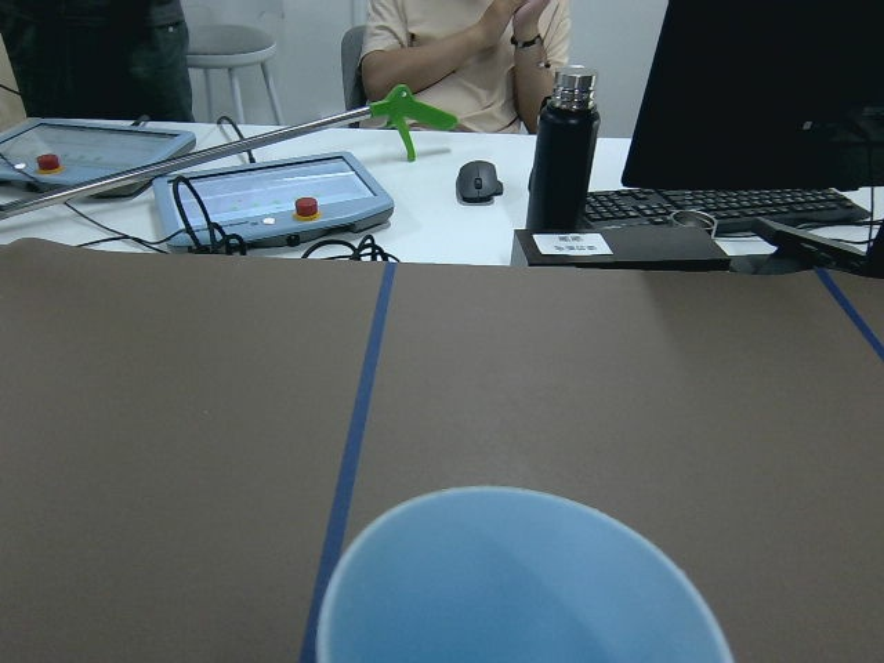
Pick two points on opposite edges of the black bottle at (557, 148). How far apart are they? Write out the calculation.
Real span ≈ 6.4 cm
Endpoints: (537, 145), (592, 155)
Apparent span = √((592 - 537)² + (155 - 145)²) = 56 px
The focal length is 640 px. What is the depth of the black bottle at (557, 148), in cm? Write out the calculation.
Distance from the camera = focal length · real span / apparent span = 640 · 6.4 / 56 = 73.1 cm
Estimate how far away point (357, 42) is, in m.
1.536
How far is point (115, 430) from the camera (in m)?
0.408
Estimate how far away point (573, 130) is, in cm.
70.7
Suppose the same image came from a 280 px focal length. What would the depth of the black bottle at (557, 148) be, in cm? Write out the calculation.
Distance from the camera = focal length · real span / apparent span = 280 · 6.4 / 56 = 32.0 cm
